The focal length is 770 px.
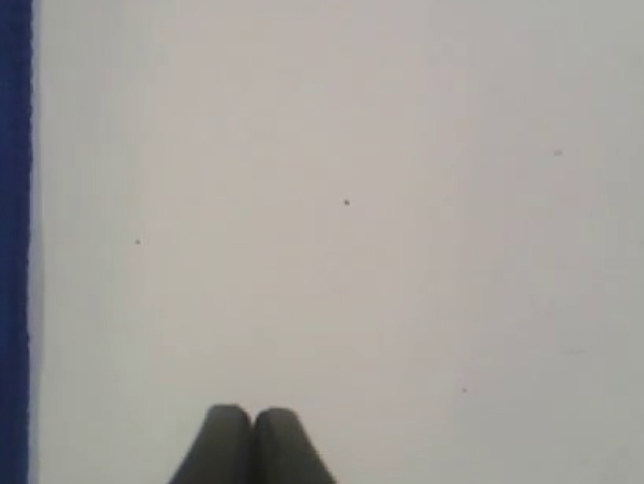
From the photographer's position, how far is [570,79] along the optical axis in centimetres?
18.6

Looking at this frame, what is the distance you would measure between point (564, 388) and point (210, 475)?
118mm

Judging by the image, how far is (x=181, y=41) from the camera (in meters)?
0.19

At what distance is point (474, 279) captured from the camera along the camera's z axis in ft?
0.61

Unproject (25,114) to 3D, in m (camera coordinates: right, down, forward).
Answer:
(-0.073, -0.032, 0.189)

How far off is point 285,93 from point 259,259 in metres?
0.04

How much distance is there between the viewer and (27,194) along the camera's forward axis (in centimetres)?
18.9

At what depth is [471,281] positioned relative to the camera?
0.19 metres

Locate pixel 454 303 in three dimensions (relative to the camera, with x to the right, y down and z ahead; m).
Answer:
(0.031, 0.015, 0.188)

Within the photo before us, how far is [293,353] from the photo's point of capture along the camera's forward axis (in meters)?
0.19

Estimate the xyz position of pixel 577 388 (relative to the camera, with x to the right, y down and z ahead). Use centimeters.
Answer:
(5.9, 3.4, 18.7)

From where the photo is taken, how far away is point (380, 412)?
0.19 meters

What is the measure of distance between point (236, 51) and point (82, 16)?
4.0 cm

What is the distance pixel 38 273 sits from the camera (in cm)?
19.1

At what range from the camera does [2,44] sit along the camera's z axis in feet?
0.62

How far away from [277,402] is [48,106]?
0.09 meters

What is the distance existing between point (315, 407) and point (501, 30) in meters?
0.10

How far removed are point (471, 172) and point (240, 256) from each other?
2.29 inches
